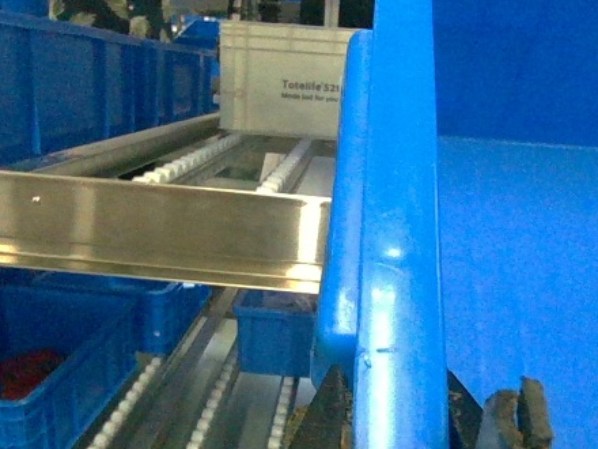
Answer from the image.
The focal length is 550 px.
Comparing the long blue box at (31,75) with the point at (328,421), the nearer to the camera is the point at (328,421).
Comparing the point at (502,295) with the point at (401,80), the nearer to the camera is the point at (401,80).
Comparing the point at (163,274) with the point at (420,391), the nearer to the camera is the point at (420,391).
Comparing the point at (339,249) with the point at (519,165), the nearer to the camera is the point at (339,249).
